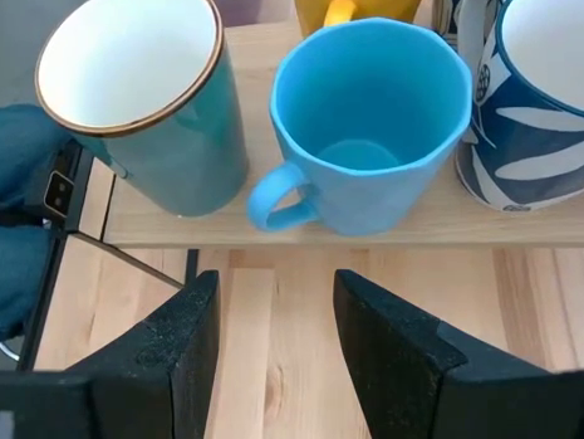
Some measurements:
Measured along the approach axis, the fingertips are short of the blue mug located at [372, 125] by 176 millimeters.
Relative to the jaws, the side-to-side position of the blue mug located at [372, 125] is 73 millimeters to the right.
